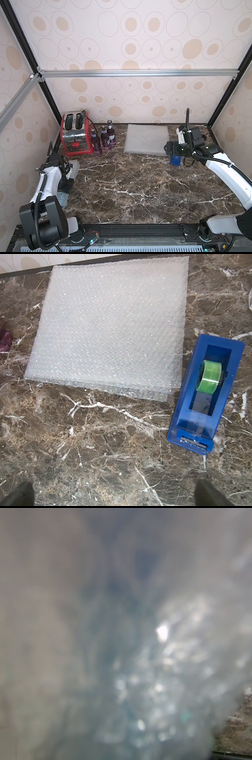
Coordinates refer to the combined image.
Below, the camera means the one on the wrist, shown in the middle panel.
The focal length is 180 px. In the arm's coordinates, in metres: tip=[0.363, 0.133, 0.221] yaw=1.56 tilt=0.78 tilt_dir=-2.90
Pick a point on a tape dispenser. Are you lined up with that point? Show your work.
Tape dispenser: pixel (205, 395)
Spot straight below the gripper: (144, 460)
Offset right in the image: about 0.089 m
Offset up in the image: about 0.083 m
Image right, in the arm's axes = (cos(yaw), sin(yaw)) = (cos(1.56), sin(1.56)) = (0.011, 1.000)
Image up, in the arm's axes = (-sin(yaw), cos(yaw)) = (-1.000, 0.011)
Move = offset right * image right + offset up * image up = 0.089 * (0.011, 1.000) + 0.083 * (-1.000, 0.011) = (-0.082, 0.090) m
New position = tip + move = (0.363, 0.133) + (-0.082, 0.090) = (0.281, 0.223) m
Distance to move = sqrt((-0.082)^2 + 0.090^2) = 0.122 m
Lined up (within 0.02 m)? 0.122 >= 0.02, so no
